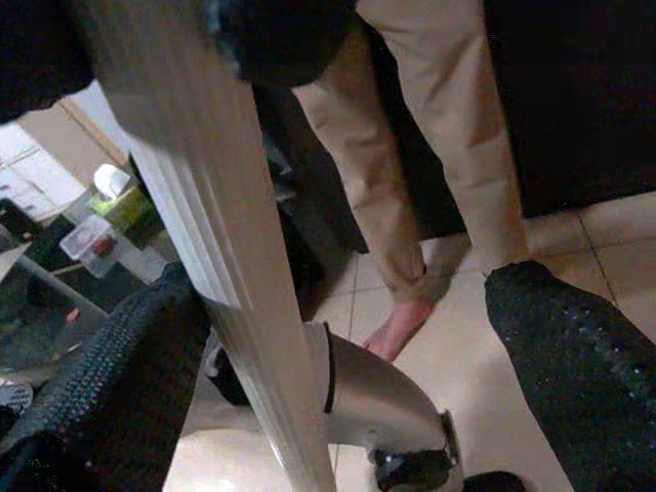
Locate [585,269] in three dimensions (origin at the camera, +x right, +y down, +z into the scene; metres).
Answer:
(0.517, 0.060, 0.811)

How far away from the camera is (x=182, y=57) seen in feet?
0.207

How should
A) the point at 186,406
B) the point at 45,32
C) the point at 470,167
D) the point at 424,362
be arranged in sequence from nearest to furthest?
the point at 45,32, the point at 186,406, the point at 470,167, the point at 424,362

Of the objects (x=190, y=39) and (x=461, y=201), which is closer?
(x=190, y=39)

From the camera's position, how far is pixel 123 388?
61 millimetres

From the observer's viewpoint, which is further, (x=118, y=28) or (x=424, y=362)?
(x=424, y=362)

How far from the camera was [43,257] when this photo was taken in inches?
43.30

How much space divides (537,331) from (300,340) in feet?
0.194

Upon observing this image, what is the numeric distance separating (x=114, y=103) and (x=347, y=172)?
681mm

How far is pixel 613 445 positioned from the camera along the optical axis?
6.2 cm

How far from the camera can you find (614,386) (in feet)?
0.201

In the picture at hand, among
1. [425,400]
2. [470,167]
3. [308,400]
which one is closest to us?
[308,400]

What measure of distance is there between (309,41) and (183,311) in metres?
0.053

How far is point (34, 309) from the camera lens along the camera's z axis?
930 millimetres

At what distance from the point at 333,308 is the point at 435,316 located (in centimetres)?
24.2

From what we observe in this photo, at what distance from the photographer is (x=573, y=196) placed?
2.825 feet

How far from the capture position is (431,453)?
0.422m

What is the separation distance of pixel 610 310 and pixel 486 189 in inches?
25.26

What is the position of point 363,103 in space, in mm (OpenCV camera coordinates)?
(57, -209, 630)

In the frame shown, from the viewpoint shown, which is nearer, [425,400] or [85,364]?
[85,364]

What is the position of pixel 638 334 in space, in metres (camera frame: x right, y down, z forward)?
(0.049, 0.015, 0.064)

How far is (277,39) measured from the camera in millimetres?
53

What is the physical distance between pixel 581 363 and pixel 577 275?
0.875m
